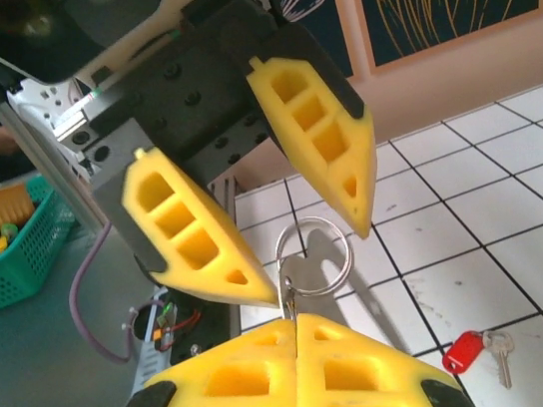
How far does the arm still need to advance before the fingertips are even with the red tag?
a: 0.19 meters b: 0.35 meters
a
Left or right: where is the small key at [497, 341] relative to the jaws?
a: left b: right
b
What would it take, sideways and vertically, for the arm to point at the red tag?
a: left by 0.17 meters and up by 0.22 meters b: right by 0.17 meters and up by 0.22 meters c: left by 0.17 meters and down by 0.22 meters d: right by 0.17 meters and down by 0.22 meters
d
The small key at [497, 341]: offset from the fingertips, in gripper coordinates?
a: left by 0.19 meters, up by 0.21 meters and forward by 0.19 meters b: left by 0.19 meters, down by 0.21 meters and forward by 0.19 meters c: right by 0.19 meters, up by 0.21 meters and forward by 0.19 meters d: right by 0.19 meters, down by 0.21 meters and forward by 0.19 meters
d
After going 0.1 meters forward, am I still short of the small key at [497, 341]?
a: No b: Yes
b
